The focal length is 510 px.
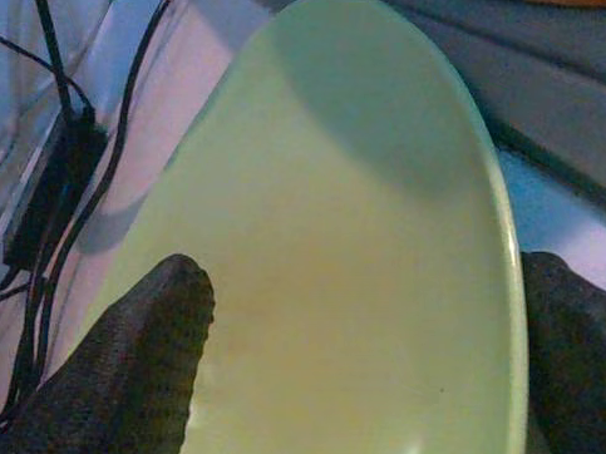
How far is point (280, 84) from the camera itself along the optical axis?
0.192 metres

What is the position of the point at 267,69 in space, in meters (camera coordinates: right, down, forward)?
(-0.014, -0.060, 0.199)

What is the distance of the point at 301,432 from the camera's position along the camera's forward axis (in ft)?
0.420

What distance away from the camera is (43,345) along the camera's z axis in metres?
0.335

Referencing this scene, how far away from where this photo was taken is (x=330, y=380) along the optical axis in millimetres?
126

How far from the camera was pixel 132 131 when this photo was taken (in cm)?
36.3

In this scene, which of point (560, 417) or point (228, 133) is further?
point (228, 133)

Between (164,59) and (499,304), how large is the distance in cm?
33.3

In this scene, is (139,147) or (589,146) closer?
(589,146)

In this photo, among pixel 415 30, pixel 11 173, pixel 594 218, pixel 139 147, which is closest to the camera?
pixel 594 218

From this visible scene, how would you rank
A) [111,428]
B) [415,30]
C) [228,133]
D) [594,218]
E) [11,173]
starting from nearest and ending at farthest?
[111,428]
[594,218]
[415,30]
[228,133]
[11,173]

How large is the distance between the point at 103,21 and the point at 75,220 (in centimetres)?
15.2

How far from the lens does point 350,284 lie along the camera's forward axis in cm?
13.1

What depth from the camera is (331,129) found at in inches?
6.18

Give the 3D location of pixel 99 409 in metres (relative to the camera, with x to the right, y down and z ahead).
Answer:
(-0.025, 0.023, 0.063)

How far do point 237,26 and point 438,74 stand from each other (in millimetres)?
199

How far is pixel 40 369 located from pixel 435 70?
32.5 cm

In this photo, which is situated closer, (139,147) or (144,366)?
(144,366)

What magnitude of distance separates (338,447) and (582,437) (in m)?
0.060

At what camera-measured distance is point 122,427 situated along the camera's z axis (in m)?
0.066

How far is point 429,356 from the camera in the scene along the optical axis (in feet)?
0.332

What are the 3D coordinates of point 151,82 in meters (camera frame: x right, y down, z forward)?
(-0.108, -0.102, 0.367)

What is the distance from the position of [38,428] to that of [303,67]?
5.64 inches
